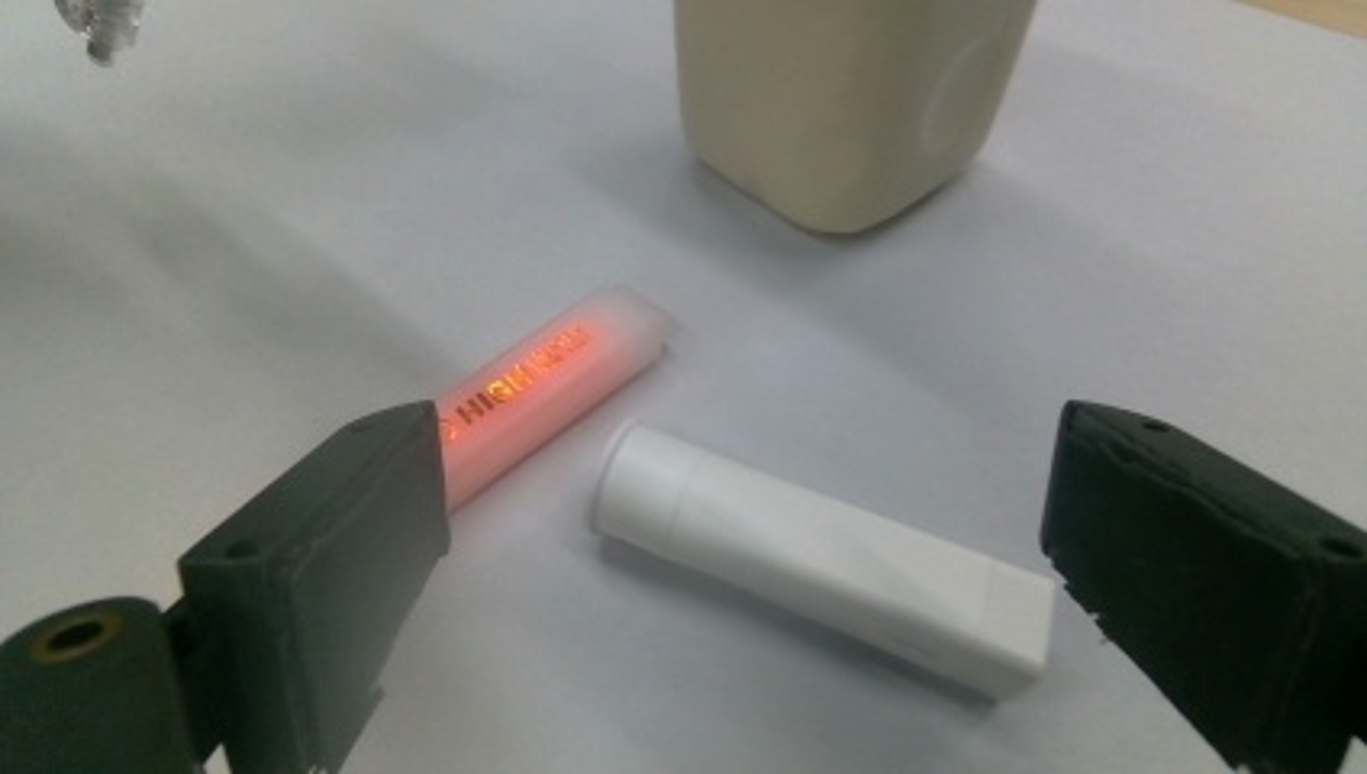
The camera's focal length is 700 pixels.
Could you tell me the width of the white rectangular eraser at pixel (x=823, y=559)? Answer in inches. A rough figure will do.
~1 in.
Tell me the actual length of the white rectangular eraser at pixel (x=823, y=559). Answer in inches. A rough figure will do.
~3 in.
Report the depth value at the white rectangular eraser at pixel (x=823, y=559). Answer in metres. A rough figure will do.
~0.13 m.
